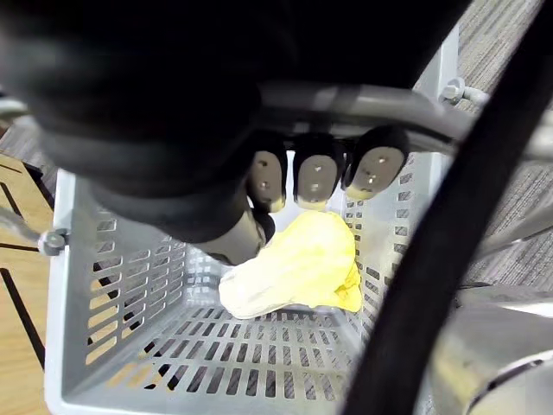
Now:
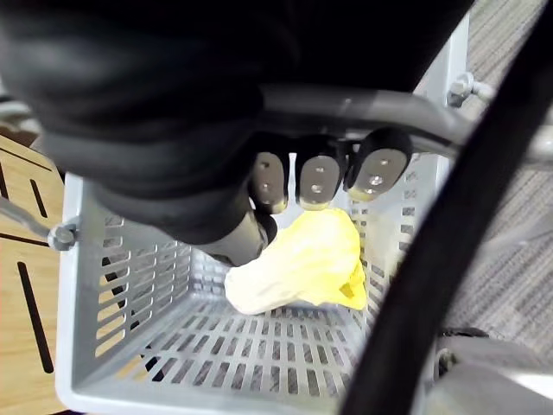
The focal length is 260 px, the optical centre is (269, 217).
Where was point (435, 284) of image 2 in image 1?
on the gripper
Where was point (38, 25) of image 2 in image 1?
on the gripper
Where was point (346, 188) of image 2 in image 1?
on the gripper
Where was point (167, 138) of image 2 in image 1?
on the gripper
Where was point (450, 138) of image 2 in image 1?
on the gripper
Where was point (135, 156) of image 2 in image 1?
on the gripper
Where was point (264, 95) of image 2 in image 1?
on the gripper
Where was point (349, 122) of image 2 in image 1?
on the gripper
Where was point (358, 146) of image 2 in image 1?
on the gripper
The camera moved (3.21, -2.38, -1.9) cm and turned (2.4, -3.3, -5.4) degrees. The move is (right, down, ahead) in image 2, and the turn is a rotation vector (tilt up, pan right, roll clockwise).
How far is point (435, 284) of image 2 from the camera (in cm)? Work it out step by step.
In image 1: it moves with the camera, so can't triangulate
Depth: about 5.3 cm
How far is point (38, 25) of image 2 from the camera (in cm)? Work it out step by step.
In image 1: it moves with the camera, so can't triangulate
Depth: about 3.7 cm
